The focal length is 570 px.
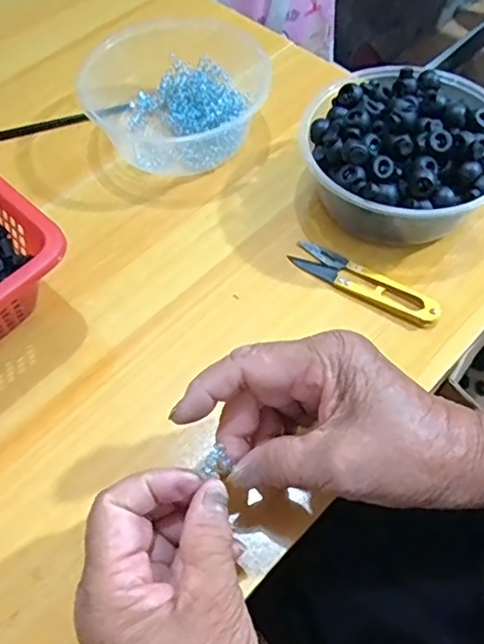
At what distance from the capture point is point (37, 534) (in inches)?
12.19

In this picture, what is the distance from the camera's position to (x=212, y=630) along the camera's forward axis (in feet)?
0.734

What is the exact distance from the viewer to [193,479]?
0.263 m

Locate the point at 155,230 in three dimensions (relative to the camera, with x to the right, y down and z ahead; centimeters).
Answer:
(-6.4, -6.8, 41.9)

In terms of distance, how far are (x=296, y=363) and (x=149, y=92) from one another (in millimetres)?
332

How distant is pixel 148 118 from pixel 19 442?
0.284 metres

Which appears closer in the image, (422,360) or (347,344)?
(347,344)

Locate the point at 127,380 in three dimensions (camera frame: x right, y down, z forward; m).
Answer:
(-0.072, 0.037, 0.355)

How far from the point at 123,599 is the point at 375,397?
0.442 ft

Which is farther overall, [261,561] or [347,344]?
[261,561]

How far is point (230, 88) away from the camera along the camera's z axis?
1.522ft

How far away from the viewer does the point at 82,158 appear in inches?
18.09

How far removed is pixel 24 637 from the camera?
279mm

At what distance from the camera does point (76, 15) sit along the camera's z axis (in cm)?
56.0

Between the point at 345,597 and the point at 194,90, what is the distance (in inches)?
15.23

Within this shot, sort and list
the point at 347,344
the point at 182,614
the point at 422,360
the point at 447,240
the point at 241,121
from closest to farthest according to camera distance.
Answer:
1. the point at 182,614
2. the point at 347,344
3. the point at 422,360
4. the point at 447,240
5. the point at 241,121

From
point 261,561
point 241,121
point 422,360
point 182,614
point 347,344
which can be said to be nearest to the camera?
point 182,614

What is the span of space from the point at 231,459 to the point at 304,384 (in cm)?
5.7

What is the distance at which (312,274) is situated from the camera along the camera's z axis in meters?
0.393

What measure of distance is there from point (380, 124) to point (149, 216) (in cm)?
17.6

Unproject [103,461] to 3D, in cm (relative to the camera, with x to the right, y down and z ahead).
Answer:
(-8.1, 8.2, 33.0)

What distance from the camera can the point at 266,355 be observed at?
0.260m

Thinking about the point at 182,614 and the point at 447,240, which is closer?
the point at 182,614
